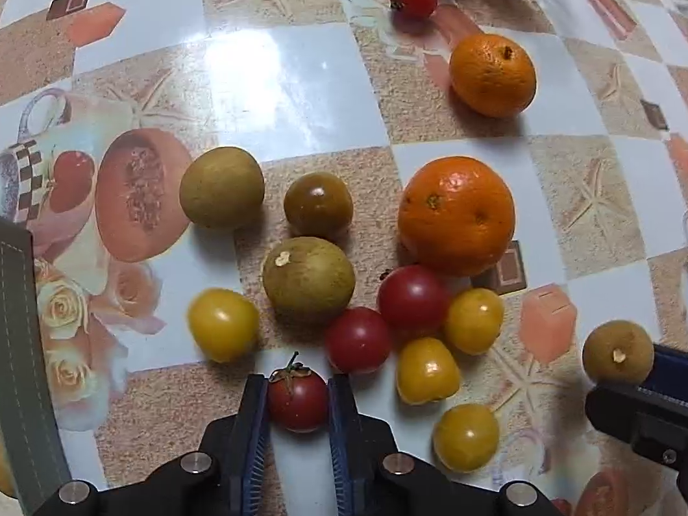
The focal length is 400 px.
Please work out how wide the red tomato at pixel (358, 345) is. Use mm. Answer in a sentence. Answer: The breadth of the red tomato at pixel (358, 345) is about 19 millimetres.
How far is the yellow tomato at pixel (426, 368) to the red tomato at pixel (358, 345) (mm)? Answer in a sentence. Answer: Measured in 3D, the distance from the yellow tomato at pixel (426, 368) to the red tomato at pixel (358, 345) is 22 millimetres.
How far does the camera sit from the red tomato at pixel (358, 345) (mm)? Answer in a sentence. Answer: The estimated depth of the red tomato at pixel (358, 345) from the camera is 114 millimetres.
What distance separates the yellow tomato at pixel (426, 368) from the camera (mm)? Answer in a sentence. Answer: The depth of the yellow tomato at pixel (426, 368) is 113 millimetres.
